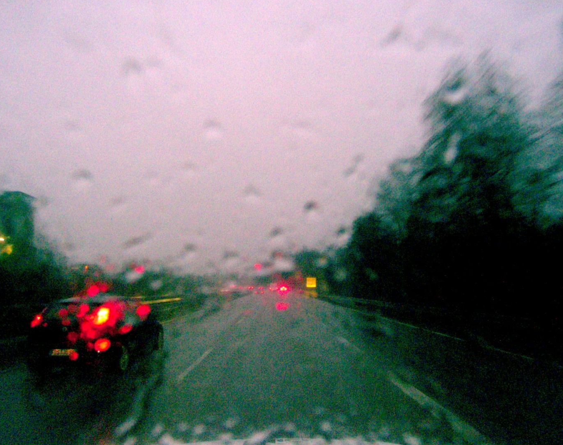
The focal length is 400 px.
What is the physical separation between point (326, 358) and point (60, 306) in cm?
538

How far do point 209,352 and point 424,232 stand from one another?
19818 mm

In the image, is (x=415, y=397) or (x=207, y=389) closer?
(x=415, y=397)

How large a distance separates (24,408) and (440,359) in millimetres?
7430

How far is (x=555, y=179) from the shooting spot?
61.8 feet

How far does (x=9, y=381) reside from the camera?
16.5ft

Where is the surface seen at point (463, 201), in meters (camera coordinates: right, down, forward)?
(8.72, -0.91, 19.79)

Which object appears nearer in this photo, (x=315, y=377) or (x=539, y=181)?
(x=315, y=377)

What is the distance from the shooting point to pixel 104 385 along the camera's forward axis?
5.81 metres

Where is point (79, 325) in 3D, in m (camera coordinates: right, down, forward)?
(-2.93, 1.47, 5.57)

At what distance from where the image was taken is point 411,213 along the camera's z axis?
24402 mm

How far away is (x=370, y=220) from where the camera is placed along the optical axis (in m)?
42.2

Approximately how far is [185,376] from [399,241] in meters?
24.7

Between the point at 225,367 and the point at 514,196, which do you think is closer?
the point at 225,367

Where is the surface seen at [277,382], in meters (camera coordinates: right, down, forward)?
(-0.05, 2.57, 6.24)

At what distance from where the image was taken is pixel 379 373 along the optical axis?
698 centimetres

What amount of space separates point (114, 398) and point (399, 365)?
5.36 m

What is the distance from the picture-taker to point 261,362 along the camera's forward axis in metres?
7.82

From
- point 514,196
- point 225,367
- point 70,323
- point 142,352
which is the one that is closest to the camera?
point 70,323

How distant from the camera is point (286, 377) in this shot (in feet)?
21.7

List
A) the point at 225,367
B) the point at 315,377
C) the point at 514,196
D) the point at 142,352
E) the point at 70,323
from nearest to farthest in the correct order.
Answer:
1. the point at 70,323
2. the point at 315,377
3. the point at 225,367
4. the point at 142,352
5. the point at 514,196

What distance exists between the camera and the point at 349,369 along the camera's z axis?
7.26 meters

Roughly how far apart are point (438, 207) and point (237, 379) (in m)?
19.8
